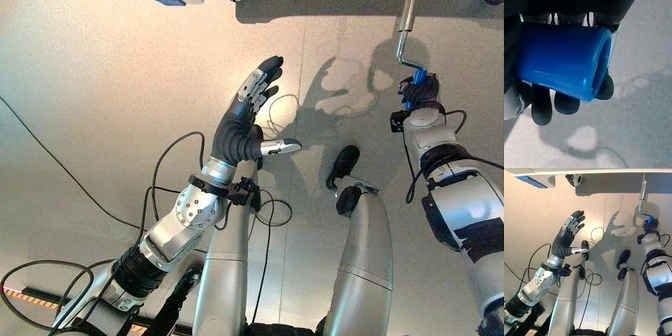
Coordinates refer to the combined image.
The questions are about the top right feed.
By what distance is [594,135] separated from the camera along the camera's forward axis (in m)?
0.401

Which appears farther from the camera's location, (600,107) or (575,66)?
(600,107)

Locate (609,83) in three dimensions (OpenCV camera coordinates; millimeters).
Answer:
(14, 0, 123)

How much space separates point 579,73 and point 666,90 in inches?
16.67

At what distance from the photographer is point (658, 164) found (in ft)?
1.278

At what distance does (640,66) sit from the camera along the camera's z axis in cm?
47.3

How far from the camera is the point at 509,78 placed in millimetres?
72

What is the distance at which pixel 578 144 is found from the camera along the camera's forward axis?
0.388 metres

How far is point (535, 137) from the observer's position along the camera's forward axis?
38.2 cm

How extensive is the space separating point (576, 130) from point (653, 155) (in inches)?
6.66

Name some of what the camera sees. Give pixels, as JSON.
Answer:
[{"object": "blue handle", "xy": [564, 61]}]

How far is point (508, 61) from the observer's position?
61 millimetres

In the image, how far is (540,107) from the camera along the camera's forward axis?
104 mm

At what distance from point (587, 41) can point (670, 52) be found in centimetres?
46.4

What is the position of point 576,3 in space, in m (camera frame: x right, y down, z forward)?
(-0.005, -0.029, 0.068)

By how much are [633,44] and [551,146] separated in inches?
13.02

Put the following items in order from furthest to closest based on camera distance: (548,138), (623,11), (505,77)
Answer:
(548,138), (623,11), (505,77)

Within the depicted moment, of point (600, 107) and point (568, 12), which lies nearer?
point (568, 12)
